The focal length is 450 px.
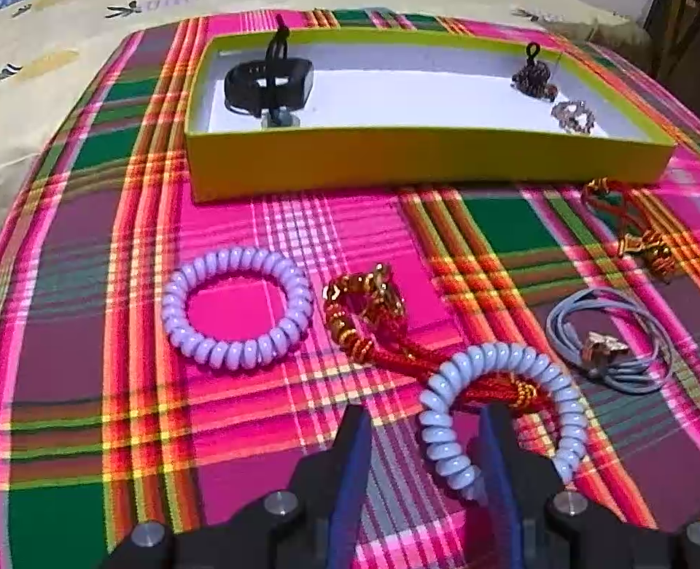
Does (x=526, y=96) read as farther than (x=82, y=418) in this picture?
Yes

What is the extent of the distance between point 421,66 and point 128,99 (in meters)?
0.21

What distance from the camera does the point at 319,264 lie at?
171 millimetres

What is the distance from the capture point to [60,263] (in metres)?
0.16

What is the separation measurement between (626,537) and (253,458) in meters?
0.10

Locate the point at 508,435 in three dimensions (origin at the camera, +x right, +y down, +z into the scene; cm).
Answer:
(3.7, 3.6, 9.7)

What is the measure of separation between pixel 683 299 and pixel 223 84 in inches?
11.77

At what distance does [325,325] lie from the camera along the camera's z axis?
0.15m

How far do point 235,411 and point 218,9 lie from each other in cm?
77.9

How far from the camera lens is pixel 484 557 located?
0.10 metres

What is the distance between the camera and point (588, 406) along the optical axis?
13.4cm

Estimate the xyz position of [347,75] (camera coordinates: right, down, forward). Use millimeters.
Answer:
(-6, -146, 290)

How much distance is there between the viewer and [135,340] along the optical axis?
14.3cm

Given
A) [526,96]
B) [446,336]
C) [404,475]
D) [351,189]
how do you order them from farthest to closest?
1. [526,96]
2. [351,189]
3. [446,336]
4. [404,475]

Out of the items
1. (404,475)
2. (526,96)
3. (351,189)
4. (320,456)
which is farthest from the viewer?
(526,96)

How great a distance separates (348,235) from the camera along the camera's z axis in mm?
183

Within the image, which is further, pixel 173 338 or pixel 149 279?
pixel 149 279

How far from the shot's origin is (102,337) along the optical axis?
142 millimetres

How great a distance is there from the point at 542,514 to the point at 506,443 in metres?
0.02

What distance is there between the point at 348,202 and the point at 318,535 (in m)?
0.15

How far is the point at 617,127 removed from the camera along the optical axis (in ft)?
0.88

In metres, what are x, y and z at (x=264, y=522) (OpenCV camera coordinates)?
(-0.017, 0.043, 0.073)
